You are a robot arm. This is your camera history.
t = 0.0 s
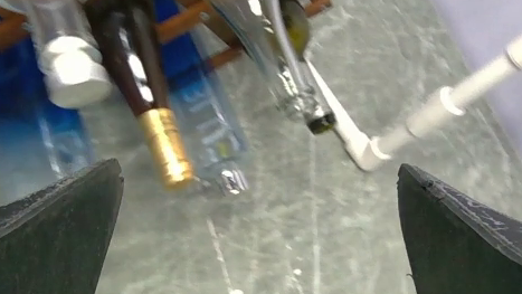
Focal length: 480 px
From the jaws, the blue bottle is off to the left as seen in the photo.
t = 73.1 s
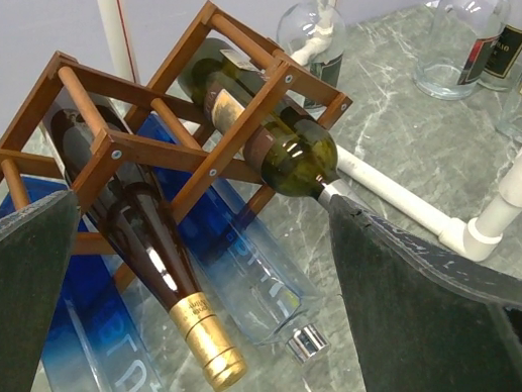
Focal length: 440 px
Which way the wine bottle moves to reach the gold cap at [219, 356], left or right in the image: right.
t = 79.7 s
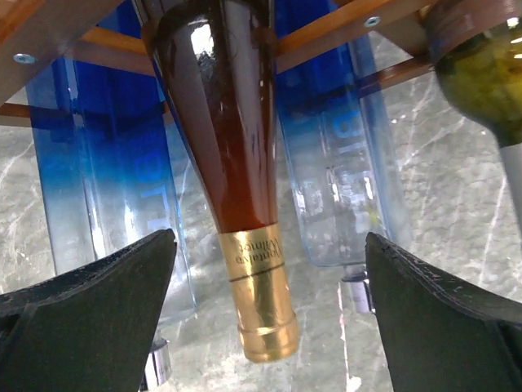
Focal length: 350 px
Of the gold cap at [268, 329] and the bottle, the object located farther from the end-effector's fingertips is the bottle.
